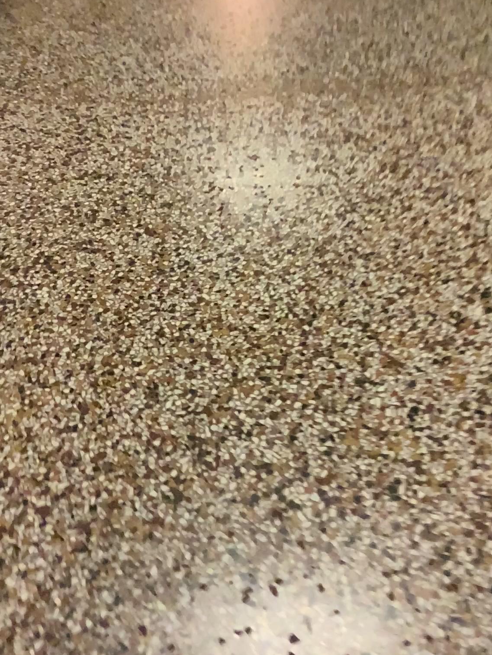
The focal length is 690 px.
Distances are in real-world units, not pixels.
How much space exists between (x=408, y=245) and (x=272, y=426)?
66cm

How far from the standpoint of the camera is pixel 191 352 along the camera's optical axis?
154cm

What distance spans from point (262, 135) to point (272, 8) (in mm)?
1059

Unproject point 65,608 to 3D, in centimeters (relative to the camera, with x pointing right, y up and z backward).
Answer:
(-30, -46, -117)

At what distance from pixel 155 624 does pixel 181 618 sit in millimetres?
43

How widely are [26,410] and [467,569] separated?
908 millimetres

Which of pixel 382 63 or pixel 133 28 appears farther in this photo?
pixel 133 28

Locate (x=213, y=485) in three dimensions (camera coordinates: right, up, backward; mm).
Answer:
(-60, -297, -1316)

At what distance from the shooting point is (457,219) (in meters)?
1.82

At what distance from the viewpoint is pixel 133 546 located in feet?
4.06

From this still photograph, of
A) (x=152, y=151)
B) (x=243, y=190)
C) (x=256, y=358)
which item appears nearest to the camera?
(x=256, y=358)

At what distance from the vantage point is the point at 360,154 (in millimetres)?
2067

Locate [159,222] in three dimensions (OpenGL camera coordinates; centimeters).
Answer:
(-24, 29, -187)

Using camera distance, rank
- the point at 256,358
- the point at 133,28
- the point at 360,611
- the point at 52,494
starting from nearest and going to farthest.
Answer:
1. the point at 360,611
2. the point at 52,494
3. the point at 256,358
4. the point at 133,28

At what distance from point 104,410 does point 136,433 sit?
0.09 m

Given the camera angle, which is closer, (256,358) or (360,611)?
(360,611)

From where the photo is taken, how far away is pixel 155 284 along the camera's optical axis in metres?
1.70

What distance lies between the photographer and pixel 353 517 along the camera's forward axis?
1.26 metres

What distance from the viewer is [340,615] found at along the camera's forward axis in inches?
45.0

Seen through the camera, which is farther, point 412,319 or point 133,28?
point 133,28

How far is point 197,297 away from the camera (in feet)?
5.47

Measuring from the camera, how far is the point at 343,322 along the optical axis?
5.20ft

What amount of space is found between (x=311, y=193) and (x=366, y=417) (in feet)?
2.56
